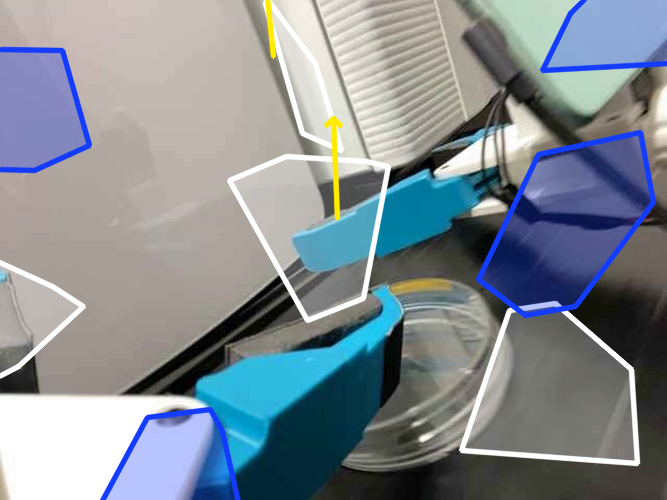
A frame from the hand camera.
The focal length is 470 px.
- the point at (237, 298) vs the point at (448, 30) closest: the point at (237, 298)
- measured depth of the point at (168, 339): 29.9 cm
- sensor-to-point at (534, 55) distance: 12.7 cm
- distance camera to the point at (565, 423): 15.6 cm
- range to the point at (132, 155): 28.8 cm
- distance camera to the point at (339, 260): 26.8 cm
